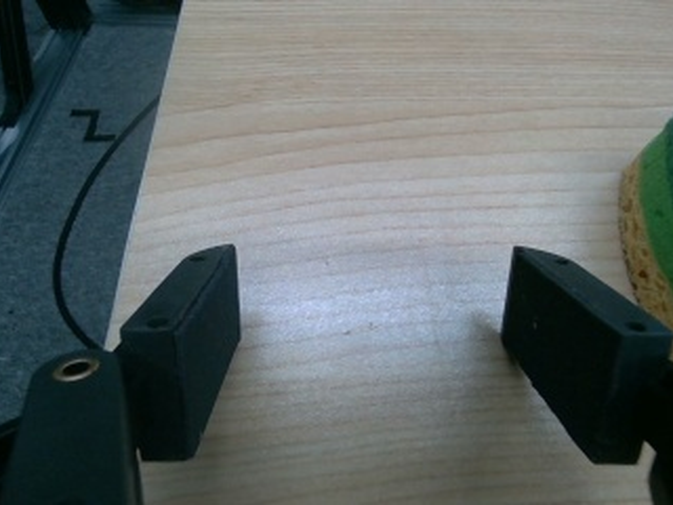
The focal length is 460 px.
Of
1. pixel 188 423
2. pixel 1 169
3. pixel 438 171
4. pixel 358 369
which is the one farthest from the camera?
pixel 1 169

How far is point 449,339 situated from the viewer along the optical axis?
10.9cm

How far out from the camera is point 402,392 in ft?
0.336

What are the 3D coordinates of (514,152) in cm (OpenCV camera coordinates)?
(5.3, -3.0, 13.8)

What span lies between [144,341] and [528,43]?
164 millimetres

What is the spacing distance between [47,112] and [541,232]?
119.9 cm

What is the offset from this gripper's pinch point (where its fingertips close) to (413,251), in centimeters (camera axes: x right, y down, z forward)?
(1.2, -0.8, 0.7)

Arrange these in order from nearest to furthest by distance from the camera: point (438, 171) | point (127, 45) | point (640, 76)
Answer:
point (438, 171) < point (640, 76) < point (127, 45)

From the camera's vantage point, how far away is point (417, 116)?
14.5 cm

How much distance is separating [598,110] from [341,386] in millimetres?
121

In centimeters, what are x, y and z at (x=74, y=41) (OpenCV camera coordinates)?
(-67.2, -54.2, 115.4)

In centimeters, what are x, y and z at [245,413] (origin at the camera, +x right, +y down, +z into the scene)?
(-2.0, 3.5, 10.0)

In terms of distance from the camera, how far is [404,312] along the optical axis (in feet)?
0.367

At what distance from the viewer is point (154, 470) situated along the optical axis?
0.094 metres

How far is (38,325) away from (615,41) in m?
0.901

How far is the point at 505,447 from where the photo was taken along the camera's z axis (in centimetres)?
9.7

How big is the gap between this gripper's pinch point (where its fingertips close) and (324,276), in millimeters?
12

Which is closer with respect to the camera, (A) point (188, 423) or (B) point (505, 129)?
(A) point (188, 423)

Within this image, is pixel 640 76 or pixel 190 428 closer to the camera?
pixel 190 428

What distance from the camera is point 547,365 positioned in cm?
8.0

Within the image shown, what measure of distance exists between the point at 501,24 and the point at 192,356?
6.45 inches

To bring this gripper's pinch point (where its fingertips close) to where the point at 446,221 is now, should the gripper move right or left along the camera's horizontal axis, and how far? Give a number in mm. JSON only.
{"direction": "right", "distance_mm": 22}

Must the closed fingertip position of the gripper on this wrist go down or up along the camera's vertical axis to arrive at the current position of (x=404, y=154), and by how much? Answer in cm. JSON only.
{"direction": "up", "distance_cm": 3.7}

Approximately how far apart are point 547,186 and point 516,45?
6.3 centimetres

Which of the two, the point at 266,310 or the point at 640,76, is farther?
the point at 640,76

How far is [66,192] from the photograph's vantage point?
3.034 ft

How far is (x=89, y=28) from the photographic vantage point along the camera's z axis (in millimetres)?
1181
